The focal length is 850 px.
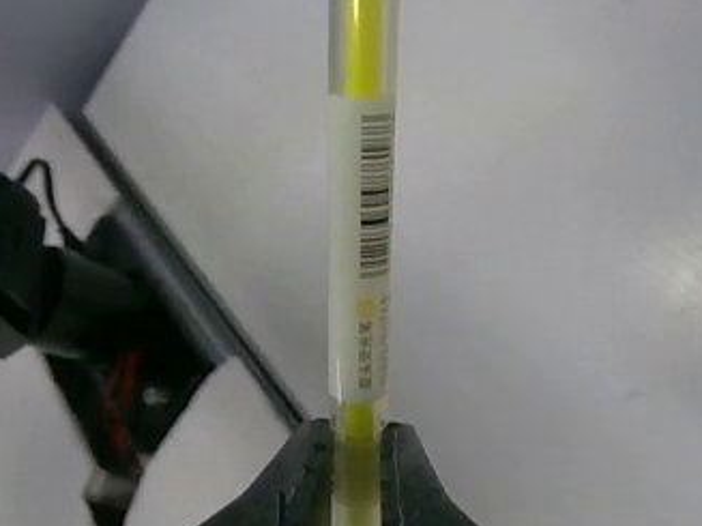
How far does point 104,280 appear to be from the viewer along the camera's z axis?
509 millimetres

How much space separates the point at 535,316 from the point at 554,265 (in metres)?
0.023

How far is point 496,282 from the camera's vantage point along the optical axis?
1.182 ft

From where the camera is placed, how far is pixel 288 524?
3.77 inches

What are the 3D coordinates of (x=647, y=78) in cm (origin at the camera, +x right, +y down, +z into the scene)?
(12.1, -7.5, 34.5)

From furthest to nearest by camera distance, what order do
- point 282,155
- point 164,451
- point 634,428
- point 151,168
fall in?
point 151,168, point 282,155, point 164,451, point 634,428

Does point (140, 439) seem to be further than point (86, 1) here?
No

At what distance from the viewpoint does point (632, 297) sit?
1.027 ft

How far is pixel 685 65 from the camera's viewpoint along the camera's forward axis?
334 mm

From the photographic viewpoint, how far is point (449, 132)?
41.3 cm

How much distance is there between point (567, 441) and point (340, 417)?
19.6 centimetres

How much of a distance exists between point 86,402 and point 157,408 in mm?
88

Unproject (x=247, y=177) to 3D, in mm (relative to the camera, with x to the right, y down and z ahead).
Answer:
(-62, -51, 521)

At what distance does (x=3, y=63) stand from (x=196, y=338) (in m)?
0.368

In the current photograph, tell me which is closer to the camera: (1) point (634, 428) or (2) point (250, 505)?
(2) point (250, 505)

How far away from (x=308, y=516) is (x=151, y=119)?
567 millimetres

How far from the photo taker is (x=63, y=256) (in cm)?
49.4

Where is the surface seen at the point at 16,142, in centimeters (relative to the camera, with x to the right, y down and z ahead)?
(-29.0, -10.3, 75.4)

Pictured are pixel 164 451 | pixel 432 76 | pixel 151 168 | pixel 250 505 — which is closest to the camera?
pixel 250 505

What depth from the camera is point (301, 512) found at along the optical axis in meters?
0.102

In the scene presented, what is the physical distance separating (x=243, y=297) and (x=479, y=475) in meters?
0.199

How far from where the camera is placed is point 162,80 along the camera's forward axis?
0.647 m

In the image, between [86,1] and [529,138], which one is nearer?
[529,138]
